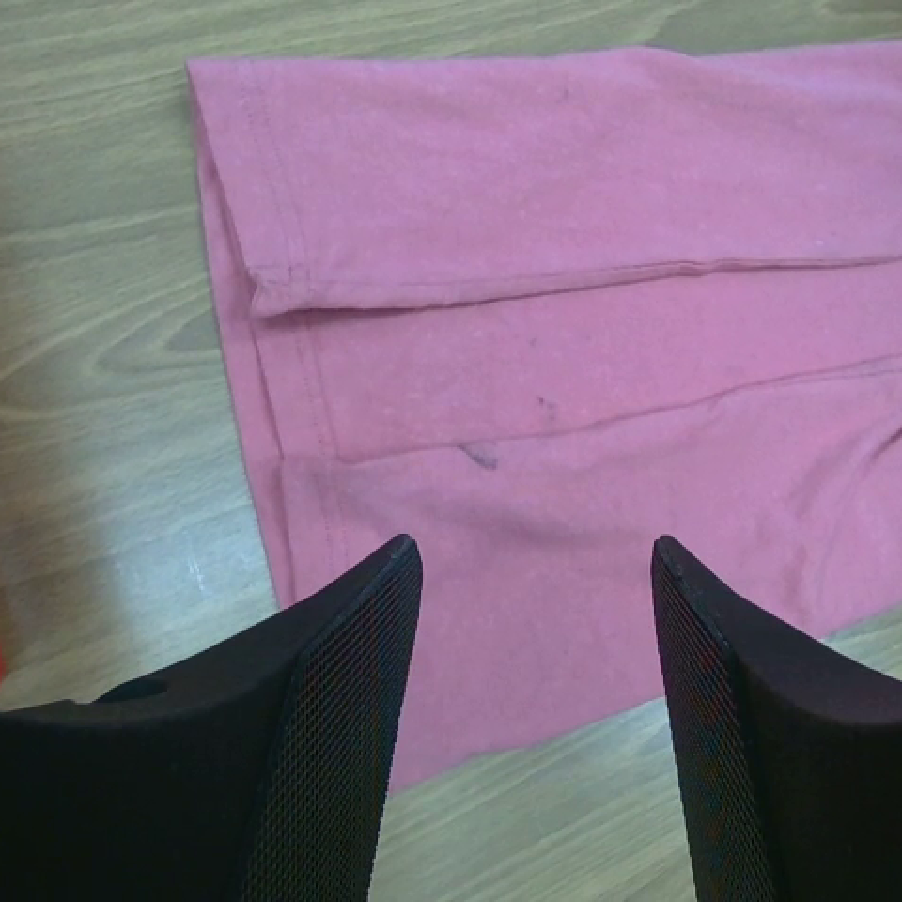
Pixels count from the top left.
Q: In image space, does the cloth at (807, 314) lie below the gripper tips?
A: No.
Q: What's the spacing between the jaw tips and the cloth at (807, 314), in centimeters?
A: About 24.0 centimeters from the cloth at (807, 314).
